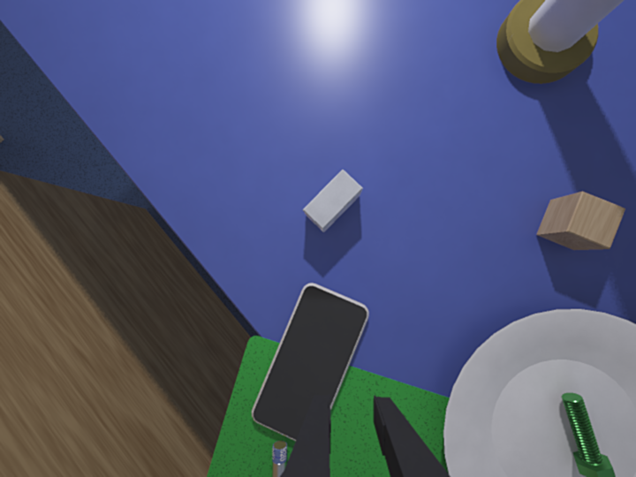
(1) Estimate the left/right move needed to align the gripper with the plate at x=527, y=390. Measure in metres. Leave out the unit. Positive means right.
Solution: 0.190
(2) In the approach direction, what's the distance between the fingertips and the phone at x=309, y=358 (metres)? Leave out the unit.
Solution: 0.193
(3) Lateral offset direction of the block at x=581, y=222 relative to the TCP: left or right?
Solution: right
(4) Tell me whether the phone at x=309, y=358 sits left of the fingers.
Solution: Yes.
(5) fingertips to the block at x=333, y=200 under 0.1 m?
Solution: No.
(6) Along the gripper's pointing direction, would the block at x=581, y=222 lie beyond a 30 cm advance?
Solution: No.
